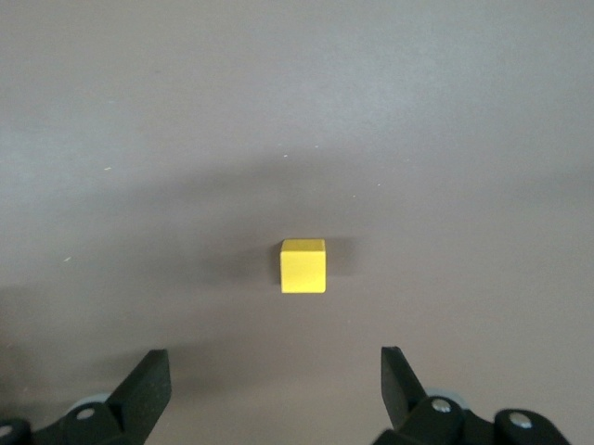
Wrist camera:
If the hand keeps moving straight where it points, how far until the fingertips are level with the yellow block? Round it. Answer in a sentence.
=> The yellow block is 9 in ahead.
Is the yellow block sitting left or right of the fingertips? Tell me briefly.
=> Right, no doubt.
